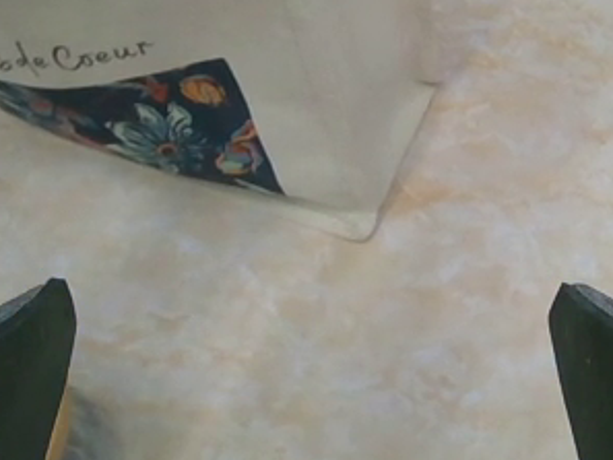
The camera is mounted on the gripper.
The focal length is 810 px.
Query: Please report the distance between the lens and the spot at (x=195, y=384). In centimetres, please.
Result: around 49.1 centimetres
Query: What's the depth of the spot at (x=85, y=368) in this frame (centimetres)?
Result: around 50.9 centimetres
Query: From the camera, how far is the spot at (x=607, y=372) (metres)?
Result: around 0.122 metres
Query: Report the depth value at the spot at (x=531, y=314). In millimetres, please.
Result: around 479 millimetres
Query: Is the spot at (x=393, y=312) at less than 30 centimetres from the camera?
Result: no
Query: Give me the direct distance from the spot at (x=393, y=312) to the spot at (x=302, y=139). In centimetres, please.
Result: around 12.0 centimetres
